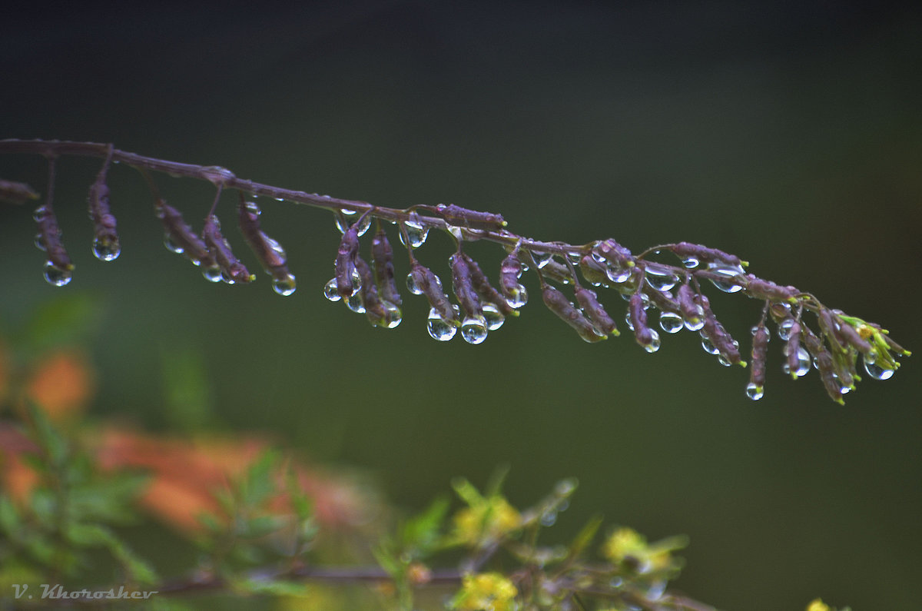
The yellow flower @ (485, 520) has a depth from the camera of 16.8cm.
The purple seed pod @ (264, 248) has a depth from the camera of 11.7cm.
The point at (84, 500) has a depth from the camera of 17.4cm.
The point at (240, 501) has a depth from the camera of 17.6cm.
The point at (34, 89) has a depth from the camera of 25.0cm.
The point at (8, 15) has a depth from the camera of 21.7cm.
